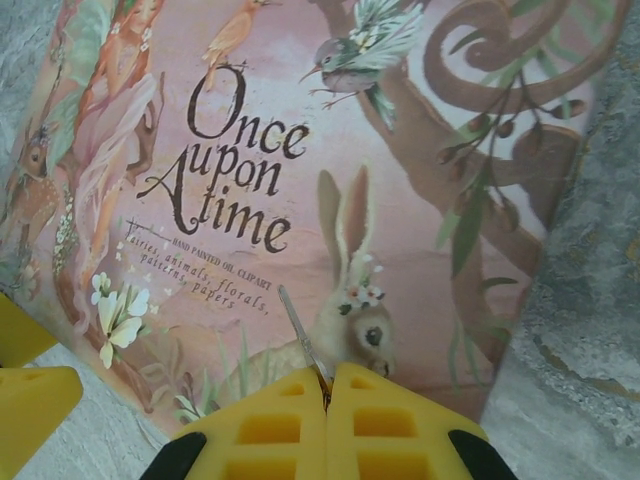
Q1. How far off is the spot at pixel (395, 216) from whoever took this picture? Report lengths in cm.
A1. 11 cm

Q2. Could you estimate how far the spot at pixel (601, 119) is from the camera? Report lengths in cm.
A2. 15 cm

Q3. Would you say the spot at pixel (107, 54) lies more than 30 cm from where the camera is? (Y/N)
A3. N

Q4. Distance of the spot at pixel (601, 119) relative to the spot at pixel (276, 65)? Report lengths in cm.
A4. 13 cm

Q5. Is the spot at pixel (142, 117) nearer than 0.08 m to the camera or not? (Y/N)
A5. N

